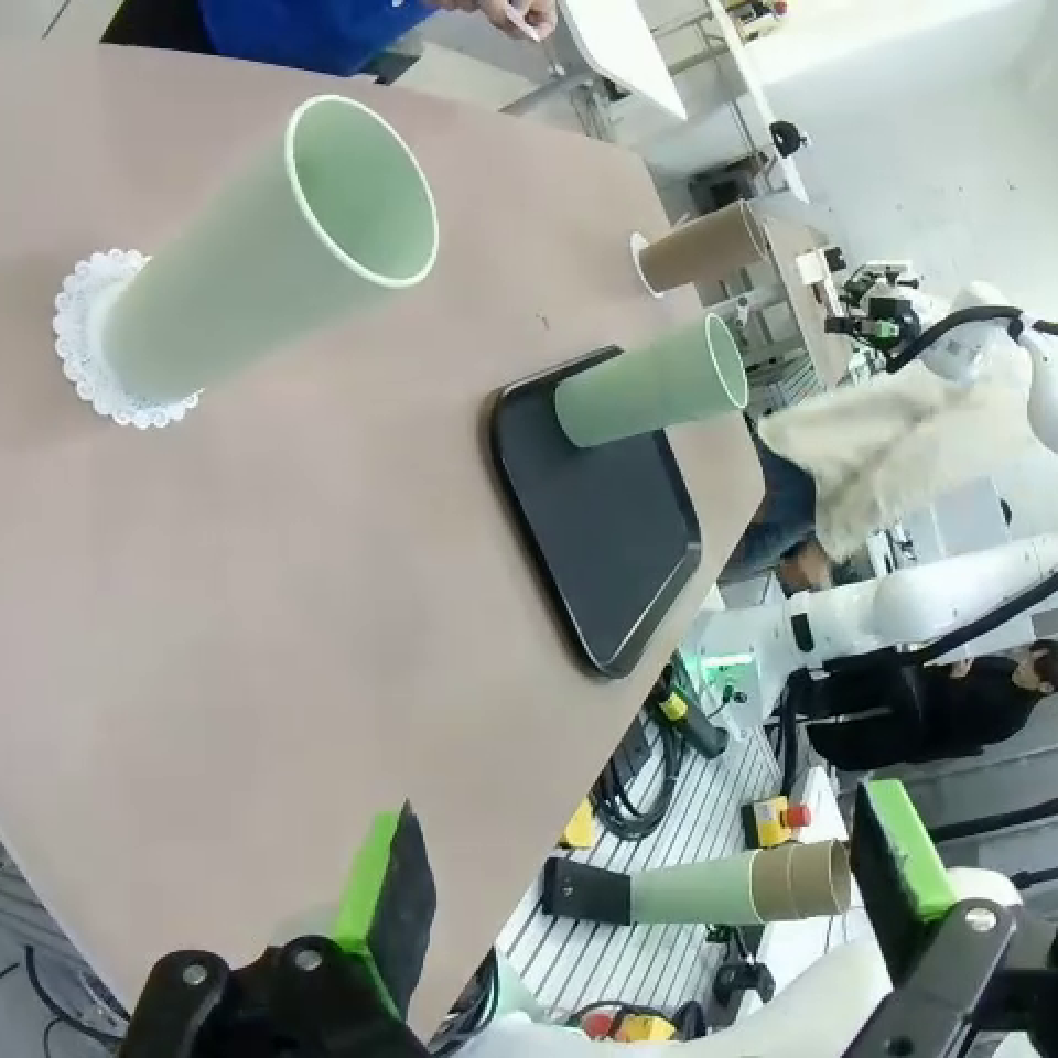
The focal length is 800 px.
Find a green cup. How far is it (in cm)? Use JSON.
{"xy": [684, 375], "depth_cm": 65.7}
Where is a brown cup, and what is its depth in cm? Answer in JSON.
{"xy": [724, 241], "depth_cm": 98.8}
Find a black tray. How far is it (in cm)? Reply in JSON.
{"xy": [605, 516], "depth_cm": 77.3}
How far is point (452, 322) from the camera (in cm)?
60.8
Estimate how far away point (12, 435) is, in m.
0.255
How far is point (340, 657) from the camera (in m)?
0.410
